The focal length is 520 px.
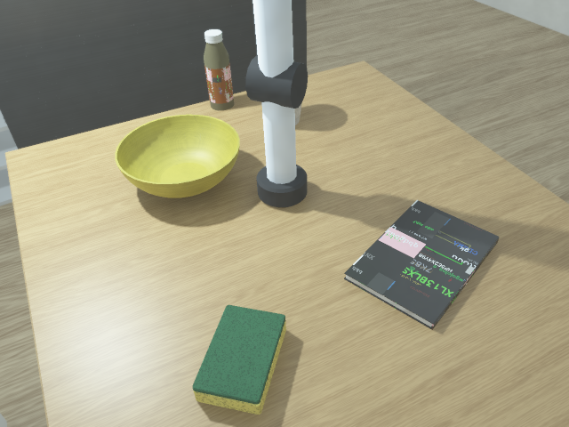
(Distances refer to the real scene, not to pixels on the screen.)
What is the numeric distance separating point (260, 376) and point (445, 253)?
0.957ft

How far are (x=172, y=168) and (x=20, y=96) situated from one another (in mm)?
515

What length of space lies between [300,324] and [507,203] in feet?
1.211

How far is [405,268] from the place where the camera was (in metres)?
0.641

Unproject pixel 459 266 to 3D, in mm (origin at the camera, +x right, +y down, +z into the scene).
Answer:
(219, 66, 640)

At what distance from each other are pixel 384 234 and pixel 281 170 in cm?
16.8

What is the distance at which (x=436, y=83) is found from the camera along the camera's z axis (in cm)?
252.5

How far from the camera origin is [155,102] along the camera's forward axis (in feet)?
4.152

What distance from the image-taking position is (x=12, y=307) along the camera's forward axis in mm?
1559

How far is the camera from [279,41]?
0.600m

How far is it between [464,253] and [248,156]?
38.2 cm

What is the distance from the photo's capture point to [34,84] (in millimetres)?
1119

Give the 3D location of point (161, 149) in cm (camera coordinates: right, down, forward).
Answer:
(-20.0, -10.3, 84.2)

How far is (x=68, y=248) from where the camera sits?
2.314 ft

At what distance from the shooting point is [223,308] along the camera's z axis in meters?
0.619

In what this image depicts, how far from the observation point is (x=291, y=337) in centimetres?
58.3

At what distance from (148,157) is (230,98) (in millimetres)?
217

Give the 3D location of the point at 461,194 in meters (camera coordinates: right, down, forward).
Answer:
(0.265, -0.029, 0.762)
